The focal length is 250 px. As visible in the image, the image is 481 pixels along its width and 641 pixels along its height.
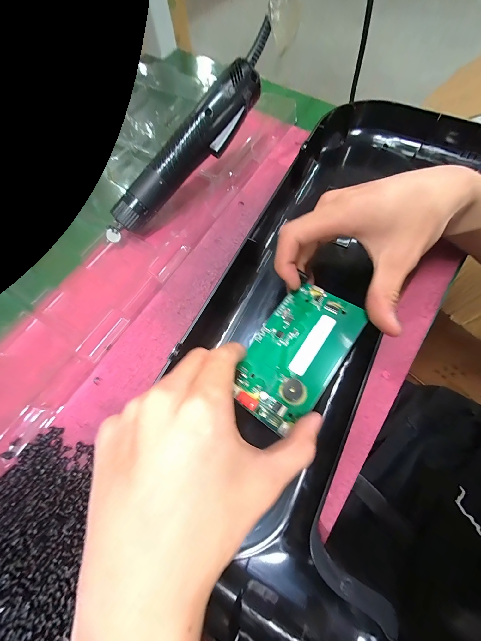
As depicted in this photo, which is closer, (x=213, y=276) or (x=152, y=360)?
(x=152, y=360)

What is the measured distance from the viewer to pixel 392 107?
29.1cm

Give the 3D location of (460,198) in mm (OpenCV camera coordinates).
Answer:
(150, -83, 172)

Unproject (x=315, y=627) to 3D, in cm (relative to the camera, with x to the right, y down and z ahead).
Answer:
(4.8, 19.5, 16.0)

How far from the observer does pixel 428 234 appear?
0.170 m

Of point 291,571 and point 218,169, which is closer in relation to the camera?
point 291,571

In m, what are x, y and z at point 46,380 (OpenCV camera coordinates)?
(-0.180, 0.056, 0.235)

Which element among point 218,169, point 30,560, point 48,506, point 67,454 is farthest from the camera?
point 218,169

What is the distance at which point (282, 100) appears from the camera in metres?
0.340

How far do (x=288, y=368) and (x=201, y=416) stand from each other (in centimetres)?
8.6

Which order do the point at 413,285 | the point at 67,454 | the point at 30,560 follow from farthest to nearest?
the point at 413,285 > the point at 67,454 > the point at 30,560

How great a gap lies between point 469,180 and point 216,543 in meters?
0.266

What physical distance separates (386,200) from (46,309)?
1.051 ft

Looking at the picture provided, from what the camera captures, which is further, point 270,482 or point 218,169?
point 218,169

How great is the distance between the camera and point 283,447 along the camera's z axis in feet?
0.453

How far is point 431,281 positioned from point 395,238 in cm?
12.2

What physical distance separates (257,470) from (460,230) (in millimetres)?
248

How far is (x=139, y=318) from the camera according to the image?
0.253 metres

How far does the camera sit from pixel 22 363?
0.806 ft

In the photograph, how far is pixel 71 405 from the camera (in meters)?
0.223

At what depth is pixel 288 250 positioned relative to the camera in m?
0.181

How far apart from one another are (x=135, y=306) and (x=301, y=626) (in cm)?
27.2

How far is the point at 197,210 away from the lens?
30.0 cm
